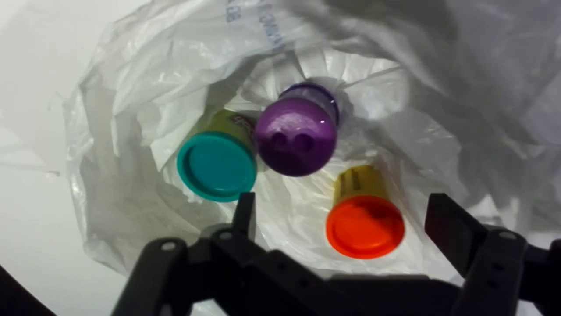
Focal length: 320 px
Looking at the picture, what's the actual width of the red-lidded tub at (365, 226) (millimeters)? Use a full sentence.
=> The red-lidded tub at (365, 226) is approximately 47 mm in width.
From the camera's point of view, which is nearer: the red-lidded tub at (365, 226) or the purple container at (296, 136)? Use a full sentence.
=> Of the red-lidded tub at (365, 226) and the purple container at (296, 136), the lower depth value goes to the purple container.
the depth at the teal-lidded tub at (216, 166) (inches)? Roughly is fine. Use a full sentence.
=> The teal-lidded tub at (216, 166) is at a depth of 8 in.
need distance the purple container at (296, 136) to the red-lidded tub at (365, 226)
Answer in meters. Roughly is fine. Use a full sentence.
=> Taking depth into account, the purple container at (296, 136) and the red-lidded tub at (365, 226) are 0.09 m apart.
